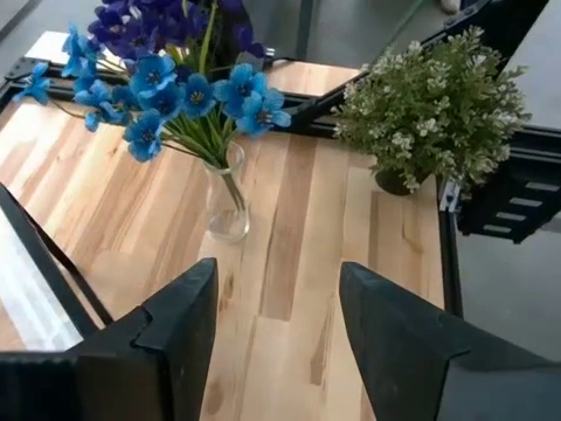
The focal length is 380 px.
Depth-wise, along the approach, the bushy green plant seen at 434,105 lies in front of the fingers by 0.30m.
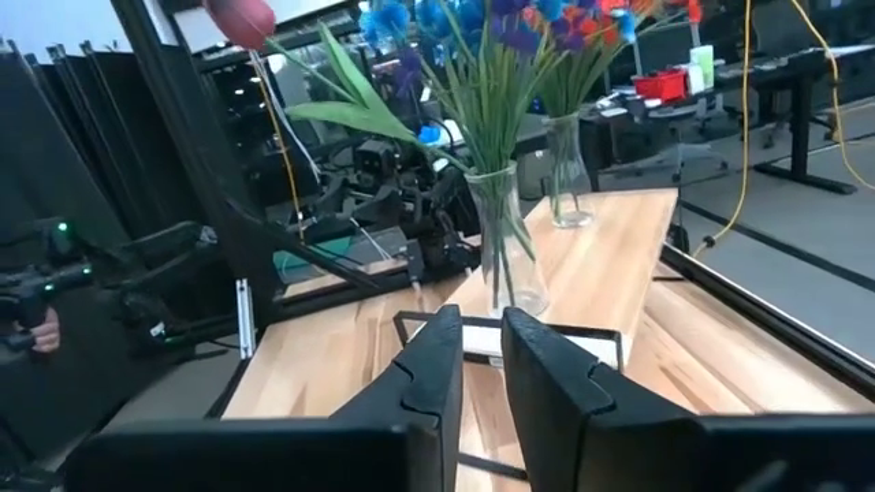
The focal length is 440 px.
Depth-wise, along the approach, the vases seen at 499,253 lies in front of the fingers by 0.28m.
